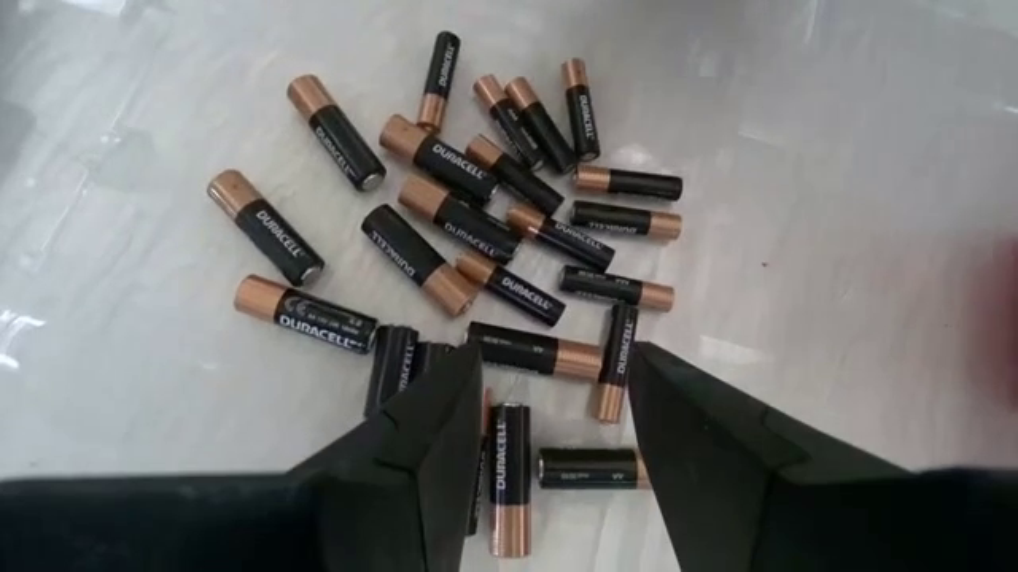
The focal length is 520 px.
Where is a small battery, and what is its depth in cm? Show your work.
Pixel: (234, 196)
Endpoints: (216, 176), (313, 278)
Size in pixels = √((313 - 216)² + (278 - 176)²) = 141 px
True size ≈ 5.1 cm
Depth = focal length × true size / size in pixels = 520 × 5.1 / 141 = 18.8 cm
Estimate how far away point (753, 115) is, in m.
0.23
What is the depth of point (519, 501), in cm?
16.8
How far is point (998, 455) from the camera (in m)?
0.20
